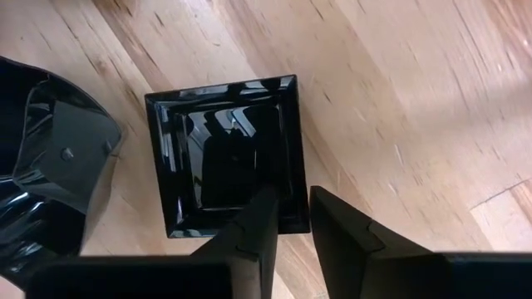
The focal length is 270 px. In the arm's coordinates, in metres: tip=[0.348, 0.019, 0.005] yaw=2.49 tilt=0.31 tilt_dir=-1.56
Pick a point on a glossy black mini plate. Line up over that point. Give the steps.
Glossy black mini plate: at (226, 128)
Where the gripper would land: (295, 193)
Gap right in the picture ≈ -0.029 m
Gap up in the picture ≈ 0.026 m
Picture right, in the arm's axes = (cos(yaw), sin(yaw)) = (cos(2.49), sin(2.49)) = (-0.795, 0.606)
Picture up, in the arm's axes = (-sin(yaw), cos(yaw)) = (-0.606, -0.795)
Move = gap right × picture right + gap up × picture up = -0.029 × (-0.795, 0.606) + 0.026 × (-0.606, -0.795) = (0.007, -0.038) m
New position = tip + move = (0.348, 0.019) + (0.007, -0.038) = (0.355, -0.019) m
Length of the move = √(0.007² + (-0.038)²) = 0.039 m
Lined up to begin with (within 0.02 m)? 0.039 ≥ 0.02, so no
